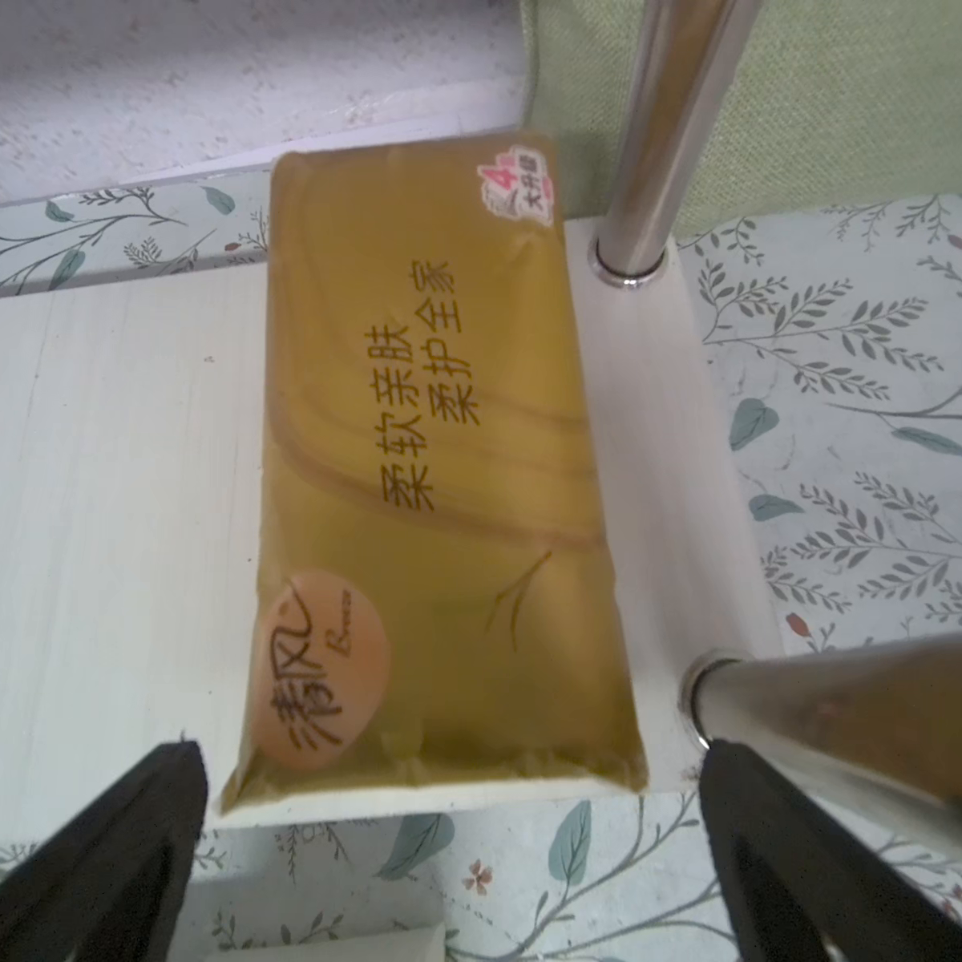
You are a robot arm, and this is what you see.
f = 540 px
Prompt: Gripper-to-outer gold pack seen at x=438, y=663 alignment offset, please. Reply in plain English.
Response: The offset is 0.3 centimetres left and 1.5 centimetres up.

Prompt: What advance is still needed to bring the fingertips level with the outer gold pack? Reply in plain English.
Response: Around 1.0 centimetres forward.

